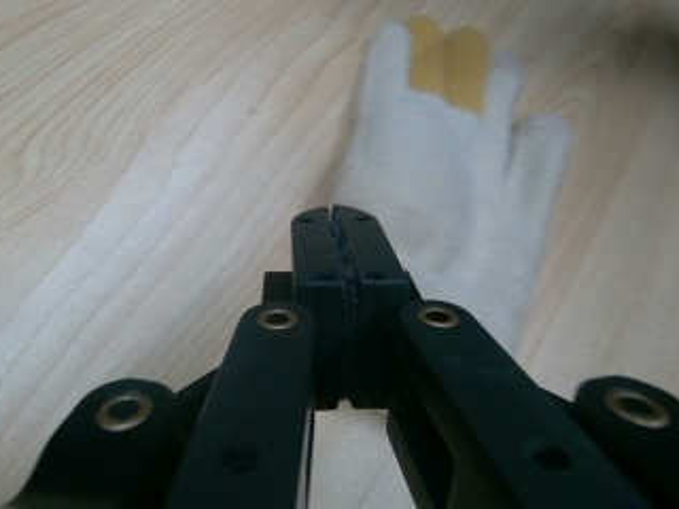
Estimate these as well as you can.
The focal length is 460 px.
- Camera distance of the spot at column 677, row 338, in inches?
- Maybe 8.0 inches.
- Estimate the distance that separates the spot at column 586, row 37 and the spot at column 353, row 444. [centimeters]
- Close to 27.0 centimeters.
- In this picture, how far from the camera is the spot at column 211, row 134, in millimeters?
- 190 millimeters or so.
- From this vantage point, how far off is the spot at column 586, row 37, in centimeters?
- It's 28.3 centimeters away.
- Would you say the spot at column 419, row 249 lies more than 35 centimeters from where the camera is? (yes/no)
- No
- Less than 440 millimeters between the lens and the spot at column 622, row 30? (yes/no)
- Yes
